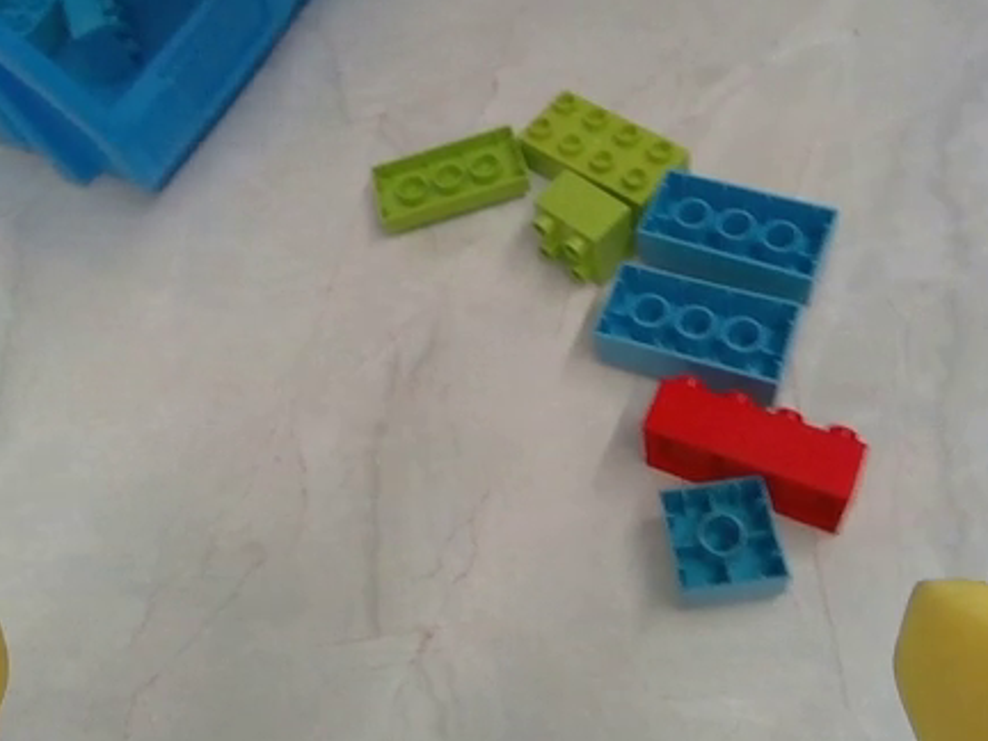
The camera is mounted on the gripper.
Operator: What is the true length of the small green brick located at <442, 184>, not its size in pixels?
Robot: Probably 0.063m.
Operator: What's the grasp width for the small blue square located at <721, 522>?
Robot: I'd say 0.030m.
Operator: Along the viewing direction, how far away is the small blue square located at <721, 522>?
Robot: I'd estimate 0.272m.
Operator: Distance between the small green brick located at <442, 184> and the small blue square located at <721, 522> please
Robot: About 0.178m.
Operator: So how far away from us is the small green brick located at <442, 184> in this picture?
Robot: About 0.378m.
